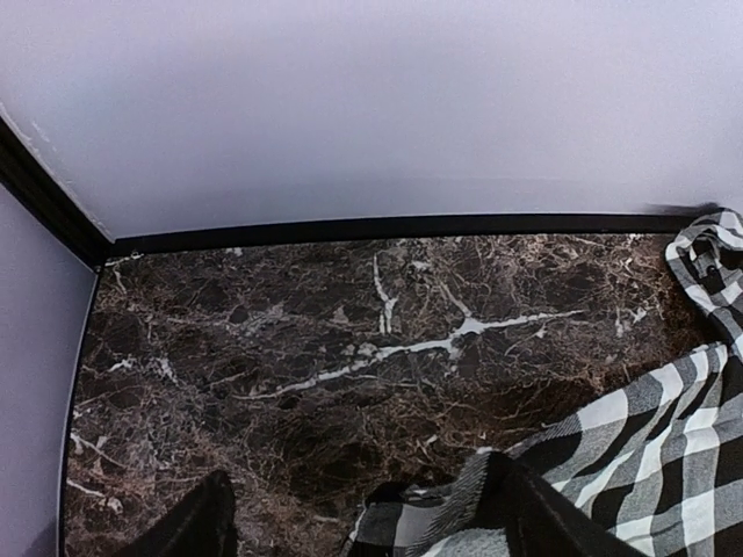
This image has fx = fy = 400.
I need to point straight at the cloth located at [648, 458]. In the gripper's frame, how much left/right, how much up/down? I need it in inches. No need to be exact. The sideways and vertical offset from the gripper's axis to the cloth located at [648, 458] is 8 inches to the right and 5 inches down.
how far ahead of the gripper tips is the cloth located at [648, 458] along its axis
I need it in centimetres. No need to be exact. Roughly 9 centimetres.
